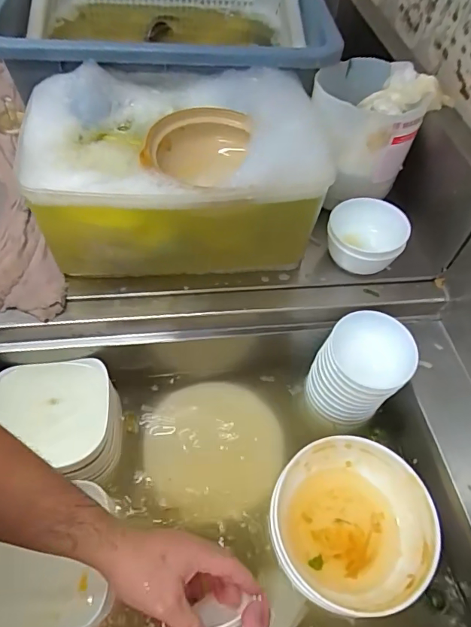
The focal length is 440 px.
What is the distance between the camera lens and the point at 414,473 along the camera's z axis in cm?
53.2

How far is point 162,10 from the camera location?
0.829 meters

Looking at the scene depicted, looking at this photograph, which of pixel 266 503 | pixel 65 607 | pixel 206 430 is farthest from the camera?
pixel 206 430

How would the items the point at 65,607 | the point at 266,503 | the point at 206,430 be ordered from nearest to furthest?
the point at 65,607, the point at 266,503, the point at 206,430

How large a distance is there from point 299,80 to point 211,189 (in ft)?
0.836

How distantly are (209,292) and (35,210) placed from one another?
0.231 m

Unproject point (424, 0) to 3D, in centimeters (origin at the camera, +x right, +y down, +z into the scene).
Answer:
(32.0, -53.0, 73.9)

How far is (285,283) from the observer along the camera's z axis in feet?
1.997

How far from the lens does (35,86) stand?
584mm

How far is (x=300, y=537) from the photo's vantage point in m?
0.541

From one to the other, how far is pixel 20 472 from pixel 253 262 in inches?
14.79

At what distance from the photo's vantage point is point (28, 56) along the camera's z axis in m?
0.563

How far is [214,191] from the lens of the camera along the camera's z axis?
1.551ft

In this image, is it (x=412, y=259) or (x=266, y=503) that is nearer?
(x=266, y=503)

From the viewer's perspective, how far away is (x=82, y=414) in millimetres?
572

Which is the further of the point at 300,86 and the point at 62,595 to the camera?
the point at 300,86

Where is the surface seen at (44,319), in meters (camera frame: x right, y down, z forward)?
(-0.238, 0.008, 0.544)

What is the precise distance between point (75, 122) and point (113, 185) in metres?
0.164

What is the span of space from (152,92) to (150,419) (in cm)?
45.2

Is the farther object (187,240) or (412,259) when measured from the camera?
(412,259)

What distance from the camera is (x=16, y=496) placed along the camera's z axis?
34.4 cm

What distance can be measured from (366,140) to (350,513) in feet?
1.602

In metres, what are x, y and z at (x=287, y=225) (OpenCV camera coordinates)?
(0.065, -0.109, 0.540)
